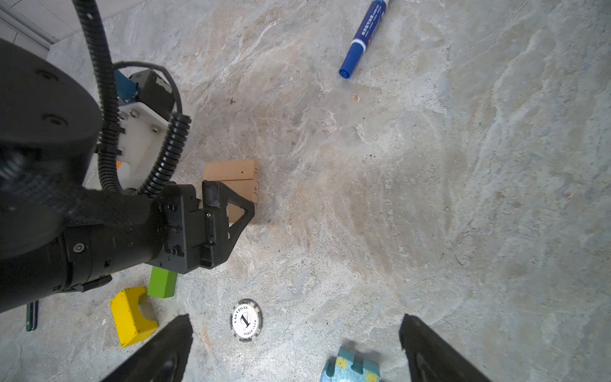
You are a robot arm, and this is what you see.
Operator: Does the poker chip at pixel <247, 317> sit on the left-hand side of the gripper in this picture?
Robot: Yes.
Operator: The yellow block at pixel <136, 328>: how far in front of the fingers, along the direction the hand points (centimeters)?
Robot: Roughly 10.6 cm.
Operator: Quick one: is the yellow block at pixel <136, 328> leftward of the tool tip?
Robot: Yes.
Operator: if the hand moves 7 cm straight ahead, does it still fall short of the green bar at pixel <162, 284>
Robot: Yes.
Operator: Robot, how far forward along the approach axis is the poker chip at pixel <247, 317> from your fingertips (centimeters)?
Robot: Roughly 9.9 cm.
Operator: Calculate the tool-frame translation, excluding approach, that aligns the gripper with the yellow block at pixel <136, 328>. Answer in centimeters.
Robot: Left: 18.4 cm / down: 14.8 cm.
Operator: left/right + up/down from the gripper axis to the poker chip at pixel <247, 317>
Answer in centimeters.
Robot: Left: 4.9 cm / down: 12.3 cm.
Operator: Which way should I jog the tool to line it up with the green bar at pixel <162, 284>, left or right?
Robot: Left.
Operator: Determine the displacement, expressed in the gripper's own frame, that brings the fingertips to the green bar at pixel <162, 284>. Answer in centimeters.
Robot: Left: 16.2 cm / down: 11.6 cm / forward: 14.0 cm.
